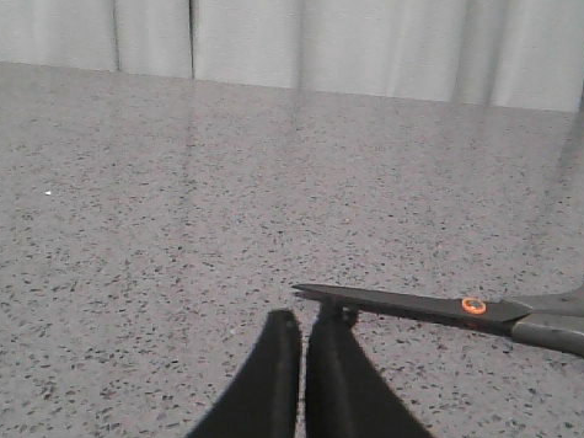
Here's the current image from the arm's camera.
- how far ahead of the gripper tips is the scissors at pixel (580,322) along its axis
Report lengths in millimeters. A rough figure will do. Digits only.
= 129
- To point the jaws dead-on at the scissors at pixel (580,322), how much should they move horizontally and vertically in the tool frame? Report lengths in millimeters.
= right by 122 / down by 80
